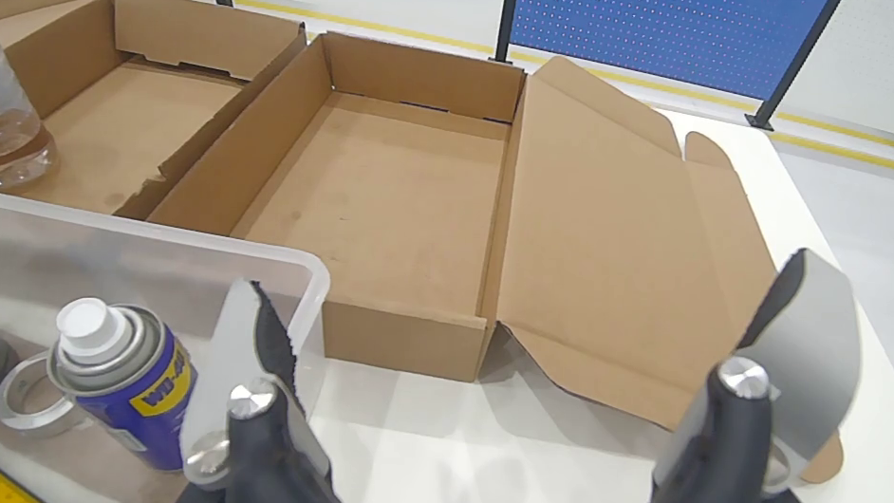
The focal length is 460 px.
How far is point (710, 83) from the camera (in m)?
2.38
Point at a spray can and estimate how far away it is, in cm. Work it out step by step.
Position in the image: (117, 360)
Opposite edges: (95, 418), (170, 331)
Size in the image = sqrt((170 - 95)**2 + (418 - 331)**2) = 115 px
Real size ~ 4.4 cm
Depth = focal length * real size / size in the image = 460 * 4.4 / 115 = 17.6 cm
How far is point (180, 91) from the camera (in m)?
0.45
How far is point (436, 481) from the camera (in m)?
0.26
